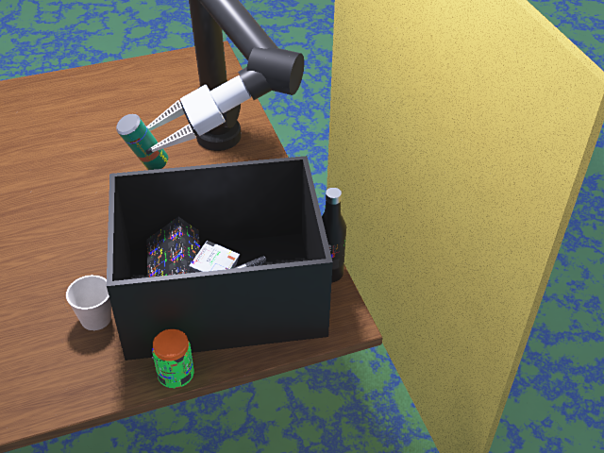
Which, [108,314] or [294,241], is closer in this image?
[108,314]

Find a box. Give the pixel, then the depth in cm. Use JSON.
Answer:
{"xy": [213, 259], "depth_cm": 157.9}

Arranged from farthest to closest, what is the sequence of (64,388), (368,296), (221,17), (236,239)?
1. (368,296)
2. (236,239)
3. (221,17)
4. (64,388)

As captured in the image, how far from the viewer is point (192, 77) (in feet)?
7.25

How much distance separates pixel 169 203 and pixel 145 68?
72.7 centimetres

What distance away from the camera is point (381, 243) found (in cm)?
249.2

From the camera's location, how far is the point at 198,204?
1.67 m

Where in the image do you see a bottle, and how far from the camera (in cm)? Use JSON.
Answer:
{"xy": [335, 231], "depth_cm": 157.9}

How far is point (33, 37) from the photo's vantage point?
13.343ft

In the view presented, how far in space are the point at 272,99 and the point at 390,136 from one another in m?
1.57

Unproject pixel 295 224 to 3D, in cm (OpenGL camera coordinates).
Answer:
(-1.4, 0.5, -175.5)

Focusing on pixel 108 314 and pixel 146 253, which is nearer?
pixel 108 314

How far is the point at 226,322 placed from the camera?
1499mm

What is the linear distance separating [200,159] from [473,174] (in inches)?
26.09

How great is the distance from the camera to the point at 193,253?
1.63 m

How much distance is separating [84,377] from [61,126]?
79.7 centimetres

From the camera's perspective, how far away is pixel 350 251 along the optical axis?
282.8cm

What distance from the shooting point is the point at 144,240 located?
172.0 cm

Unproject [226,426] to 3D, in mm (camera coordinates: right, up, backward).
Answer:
(-235, -625, -2484)
